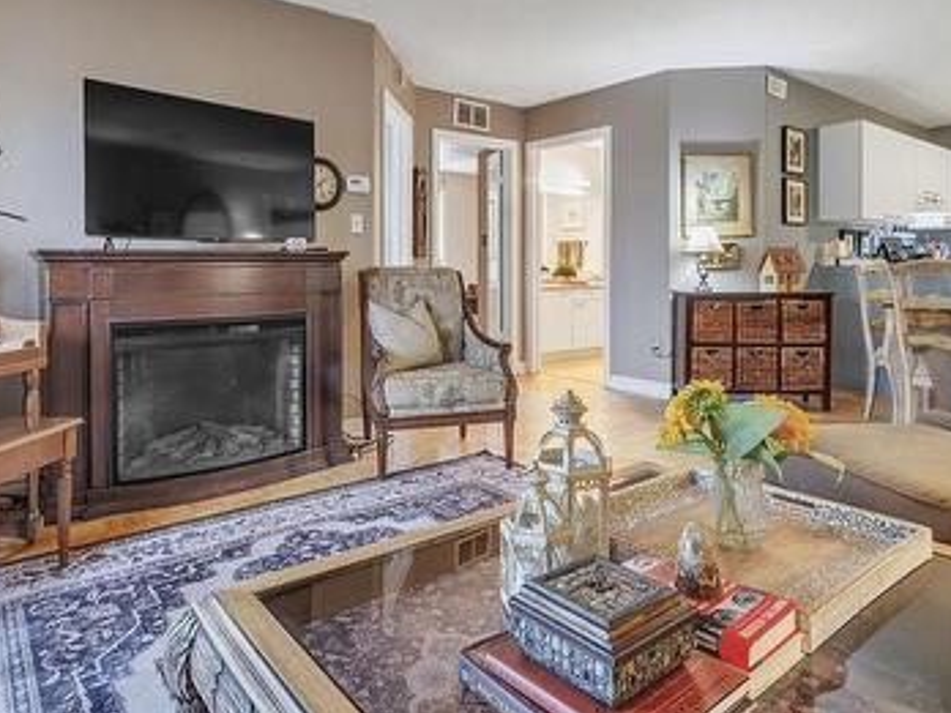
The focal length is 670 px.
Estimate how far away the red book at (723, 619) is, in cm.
92.6
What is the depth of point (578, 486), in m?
1.06
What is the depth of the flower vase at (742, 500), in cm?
127.9
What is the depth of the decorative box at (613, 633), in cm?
83.3
